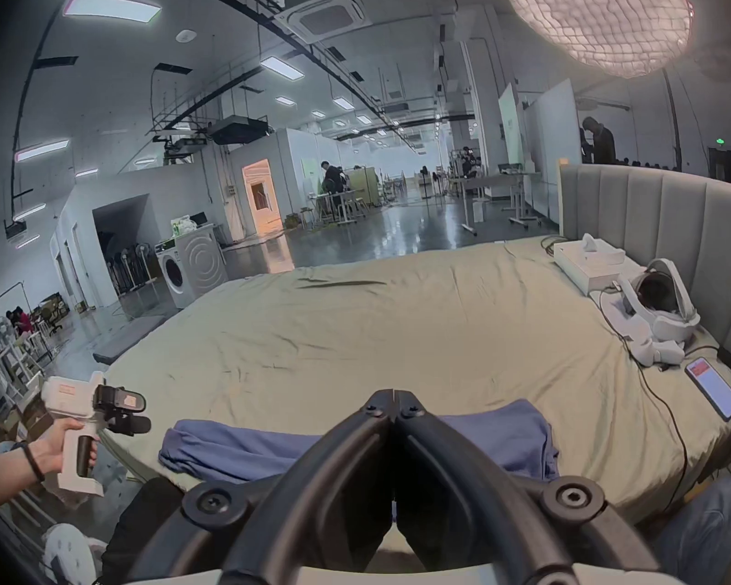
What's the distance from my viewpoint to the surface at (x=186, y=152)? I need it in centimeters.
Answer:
It's about 575.3 cm away.
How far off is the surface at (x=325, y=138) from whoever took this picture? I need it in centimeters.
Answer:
The depth is 686.2 cm.
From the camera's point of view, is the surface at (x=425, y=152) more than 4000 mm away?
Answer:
yes
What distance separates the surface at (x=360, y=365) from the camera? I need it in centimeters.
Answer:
55.0 cm from the camera.
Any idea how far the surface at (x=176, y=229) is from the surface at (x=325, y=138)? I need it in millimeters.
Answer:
It's about 6040 mm.
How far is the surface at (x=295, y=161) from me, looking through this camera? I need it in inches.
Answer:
Maybe 259.7 in.
